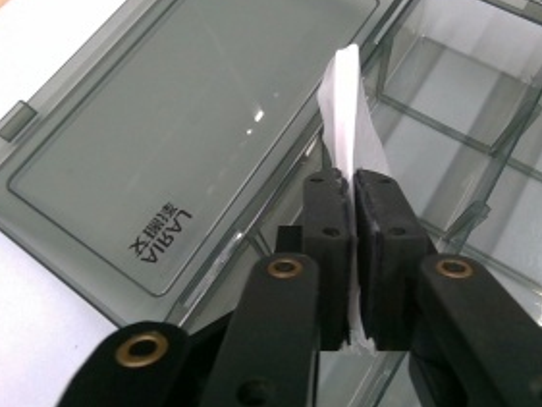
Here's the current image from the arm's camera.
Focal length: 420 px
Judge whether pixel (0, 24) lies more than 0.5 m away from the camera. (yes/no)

no

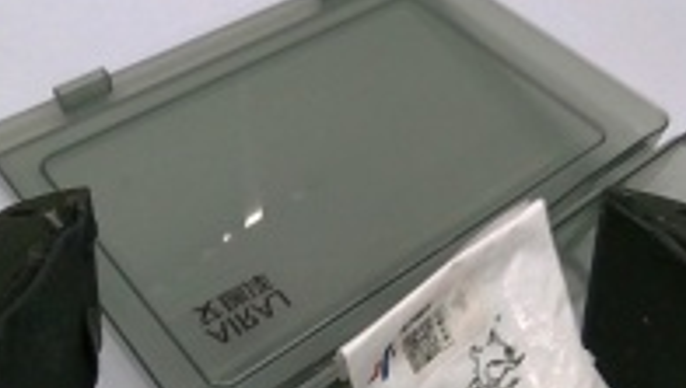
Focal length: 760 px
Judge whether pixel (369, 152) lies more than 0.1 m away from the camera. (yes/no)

yes

